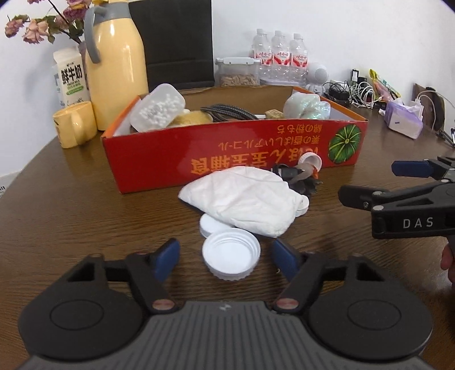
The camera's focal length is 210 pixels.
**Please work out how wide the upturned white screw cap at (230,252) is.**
About 4.1 centimetres.

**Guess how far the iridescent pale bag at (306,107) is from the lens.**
It's 24.3 centimetres away.

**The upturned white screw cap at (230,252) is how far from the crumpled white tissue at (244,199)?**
approx 5.4 centimetres

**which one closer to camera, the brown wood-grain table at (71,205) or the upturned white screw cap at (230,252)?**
It's the upturned white screw cap.

